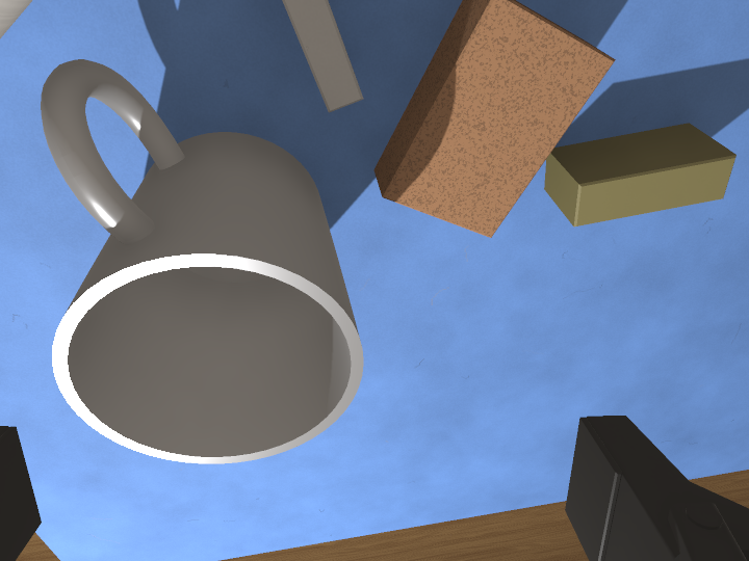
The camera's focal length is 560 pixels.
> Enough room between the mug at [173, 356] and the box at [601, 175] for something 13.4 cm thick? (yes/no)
no
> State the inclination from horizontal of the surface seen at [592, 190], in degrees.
1
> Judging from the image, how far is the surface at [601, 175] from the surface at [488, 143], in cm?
4.8
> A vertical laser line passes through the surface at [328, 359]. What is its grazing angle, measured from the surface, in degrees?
4
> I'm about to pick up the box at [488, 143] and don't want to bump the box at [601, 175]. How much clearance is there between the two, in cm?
1.3
